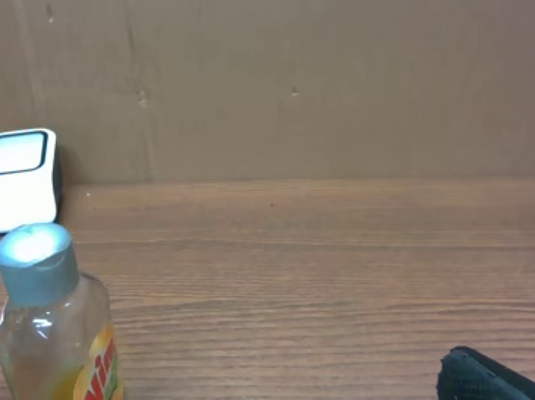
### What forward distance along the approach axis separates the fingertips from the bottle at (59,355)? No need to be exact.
0.08 m forward.

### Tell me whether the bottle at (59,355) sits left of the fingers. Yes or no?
yes

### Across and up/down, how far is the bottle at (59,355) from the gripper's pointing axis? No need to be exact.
0.07 m left / 0.08 m down.

